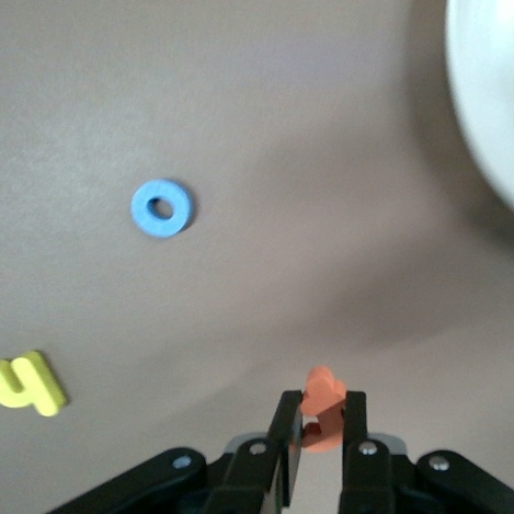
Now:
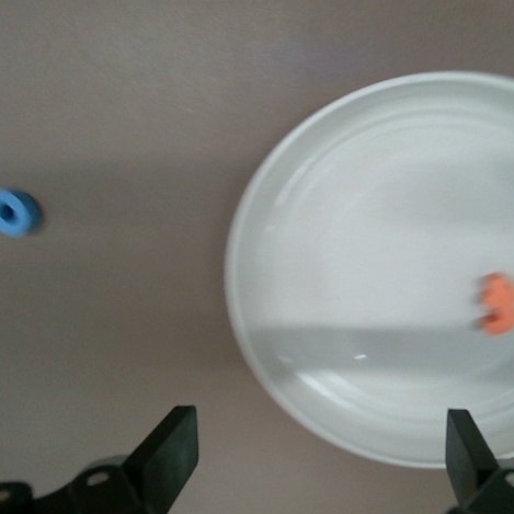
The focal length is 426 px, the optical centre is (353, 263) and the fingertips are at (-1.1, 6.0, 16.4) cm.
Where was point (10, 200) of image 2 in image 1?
[160, 189]
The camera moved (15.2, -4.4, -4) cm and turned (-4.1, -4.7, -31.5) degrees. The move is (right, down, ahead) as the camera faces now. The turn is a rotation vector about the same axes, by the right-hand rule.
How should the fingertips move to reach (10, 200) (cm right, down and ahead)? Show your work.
Same point in image 1: (160, 189)
Lens distortion: small
Corrected for the turn = (160, 189) rotated by (4.1, 4.7, 31.5) degrees = (269, 80)
Parallax in x = 269 - 10 = 259 px
Pixels from centre = 269 - 353 = -84 px
Depth = (focal length * move right - pixels from centre * move ahead) / parallax = (426 * 15.2 - (-84) * (-4)) / 259 = (6475.2 - 336) / 259 = 6139.2 / 259 = 23.7 cm
Right of the camera ≈ -19.4 cm
Down from the camera ≈ -3.6 cm
Offset = (right, down, depth) - fingertips = (-19.4, -3.6, 23.7) - (-1.1, 6.0, 16.4) = (-18.3, -9.6, 7.3) cm
Would closing now pinch that exact spot? no
